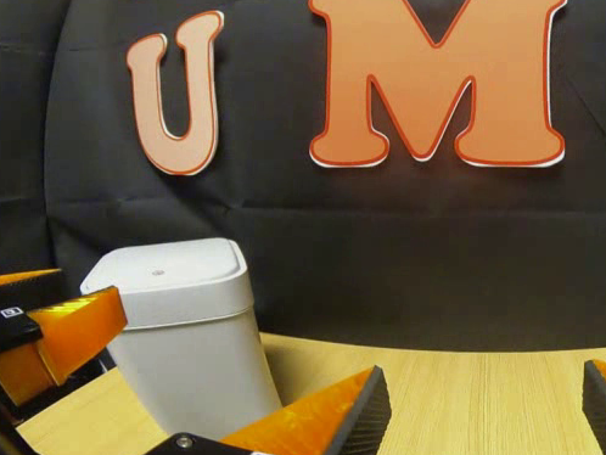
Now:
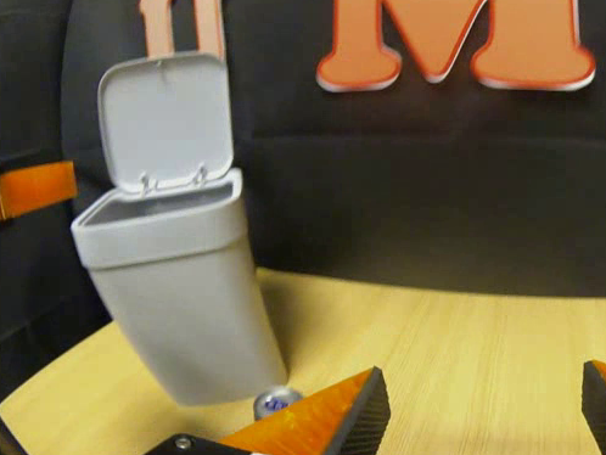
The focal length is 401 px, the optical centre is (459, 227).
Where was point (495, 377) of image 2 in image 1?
[487, 426]
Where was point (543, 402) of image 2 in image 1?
[533, 440]
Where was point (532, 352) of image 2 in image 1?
[517, 398]
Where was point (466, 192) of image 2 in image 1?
[449, 260]
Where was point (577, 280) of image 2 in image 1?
[553, 334]
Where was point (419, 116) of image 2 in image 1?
[406, 190]
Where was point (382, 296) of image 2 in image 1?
[372, 355]
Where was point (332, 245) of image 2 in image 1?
[323, 309]
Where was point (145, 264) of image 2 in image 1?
[161, 332]
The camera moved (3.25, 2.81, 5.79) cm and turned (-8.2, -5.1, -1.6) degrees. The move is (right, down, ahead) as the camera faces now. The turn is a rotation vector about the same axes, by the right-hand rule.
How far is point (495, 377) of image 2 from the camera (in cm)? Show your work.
In image 1: (487, 426)
Lens distortion: too large to triangulate
Estimated depth ≈ 49.3 cm
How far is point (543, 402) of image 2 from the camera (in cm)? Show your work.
In image 1: (533, 440)
Lens distortion: too large to triangulate
Estimated depth ≈ 44.2 cm
